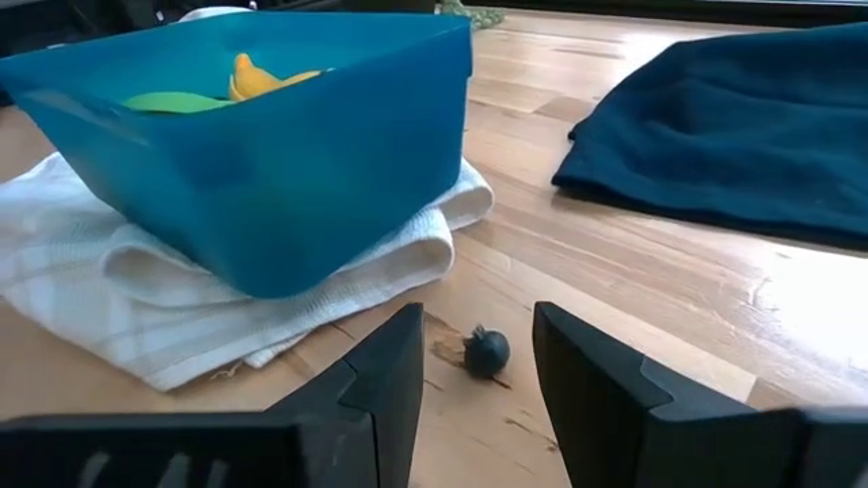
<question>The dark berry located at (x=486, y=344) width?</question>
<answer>Approx. 1.4 centimeters.</answer>
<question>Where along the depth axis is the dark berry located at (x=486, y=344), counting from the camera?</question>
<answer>Approx. 14.1 centimeters.</answer>
